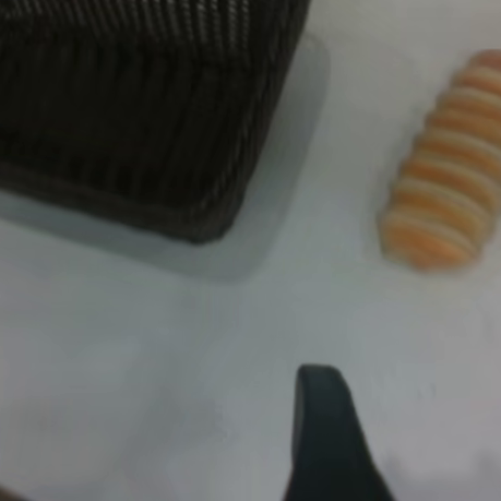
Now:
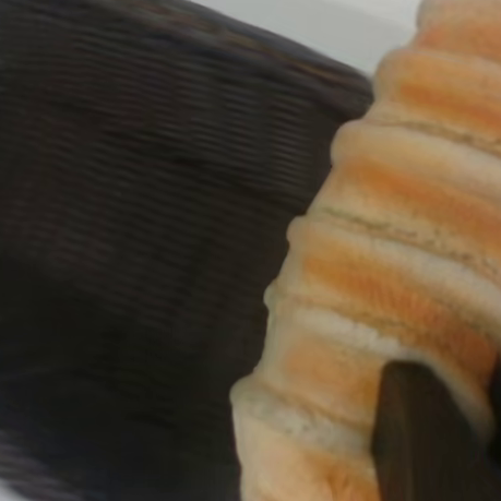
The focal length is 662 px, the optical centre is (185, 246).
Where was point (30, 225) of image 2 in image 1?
[38, 128]
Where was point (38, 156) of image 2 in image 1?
[37, 82]
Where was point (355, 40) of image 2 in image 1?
out of view
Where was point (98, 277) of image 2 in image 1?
[96, 149]
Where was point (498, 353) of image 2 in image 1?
moved
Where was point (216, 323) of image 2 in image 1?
[186, 158]
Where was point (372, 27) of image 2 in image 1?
out of view
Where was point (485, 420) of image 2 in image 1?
on the gripper
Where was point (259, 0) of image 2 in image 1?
out of view
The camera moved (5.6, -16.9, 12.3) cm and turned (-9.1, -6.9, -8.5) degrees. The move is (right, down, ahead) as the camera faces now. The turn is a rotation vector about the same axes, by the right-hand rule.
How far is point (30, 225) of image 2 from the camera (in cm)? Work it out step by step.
Match in image 1: (38, 128)
Lens distortion: small
With the camera's turn undone = (38, 128) rotated by (9.1, 6.9, 8.5) degrees = (142, 3)
Parallax in y = 3 - 225 = -222 px
Pixels from centre = 3 - 246 = -243 px
Depth = (focal length · move down - pixels from centre · move ahead) / parallax = (662 · (-16.9) - (-243) · 12.3) / (-222) = (-11187.8 - (-2988.9)) / (-222) = -8198.9 / (-222) = 36.9 cm
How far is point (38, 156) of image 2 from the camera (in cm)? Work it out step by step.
Match in image 1: (37, 82)
Lens distortion: small
With the camera's turn undone = (37, 82) rotated by (9.1, 6.9, 8.5) degrees = (147, -46)
Parallax in y = -46 - 156 = -202 px
Pixels from centre = -46 - 246 = -292 px
Depth = (focal length · move down - pixels from centre · move ahead) / parallax = (662 · (-16.9) - (-292) · 12.3) / (-202) = (-11187.8 - (-3591.6)) / (-202) = -7596.2 / (-202) = 37.6 cm
